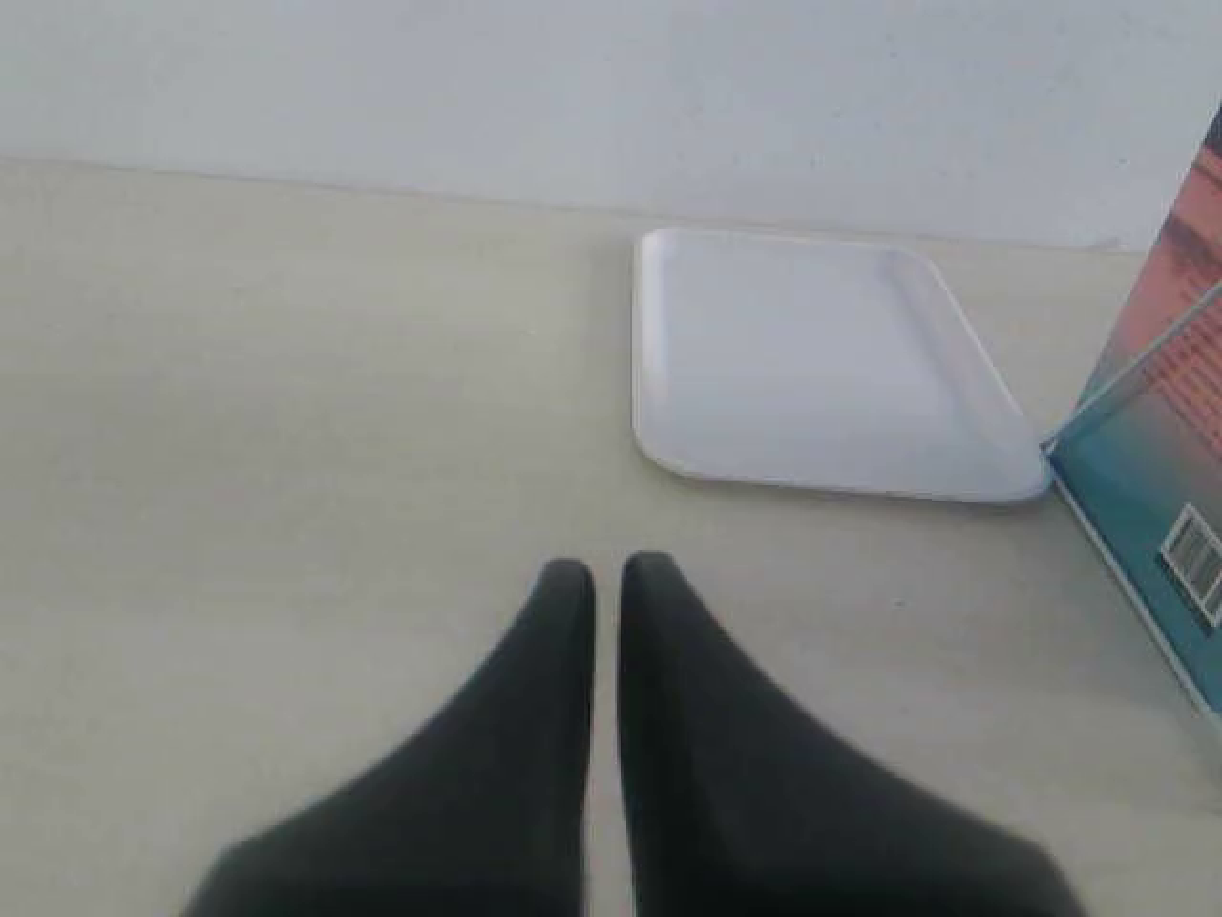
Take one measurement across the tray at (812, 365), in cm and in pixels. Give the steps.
Actual size ~ 19.8 cm
Edges: (632, 349), (1001, 379)
Size in pixels = sqrt((1001 - 632)**2 + (379 - 349)**2) = 370 px
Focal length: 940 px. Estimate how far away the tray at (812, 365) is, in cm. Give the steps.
Depth = focal length * actual size / size in pixels = 940 * 19.8 / 370 = 50.3 cm
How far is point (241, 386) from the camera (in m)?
0.46
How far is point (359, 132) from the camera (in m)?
0.64
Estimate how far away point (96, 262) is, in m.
0.56
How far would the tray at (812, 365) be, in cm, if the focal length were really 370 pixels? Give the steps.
Depth = focal length * actual size / size in pixels = 370 * 19.8 / 370 = 19.8 cm
